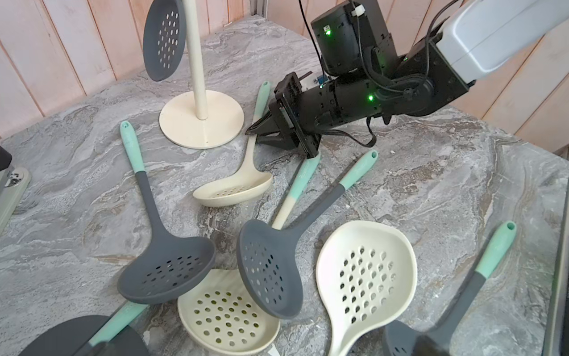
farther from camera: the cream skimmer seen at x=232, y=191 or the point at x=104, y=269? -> cream skimmer seen at x=232, y=191
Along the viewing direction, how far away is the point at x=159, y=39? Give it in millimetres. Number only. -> 347
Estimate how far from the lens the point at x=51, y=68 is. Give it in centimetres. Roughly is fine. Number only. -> 46
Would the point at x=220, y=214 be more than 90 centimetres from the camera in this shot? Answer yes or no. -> No
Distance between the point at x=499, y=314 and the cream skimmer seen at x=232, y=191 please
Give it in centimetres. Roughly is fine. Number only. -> 34
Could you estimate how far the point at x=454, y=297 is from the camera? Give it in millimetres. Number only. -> 365
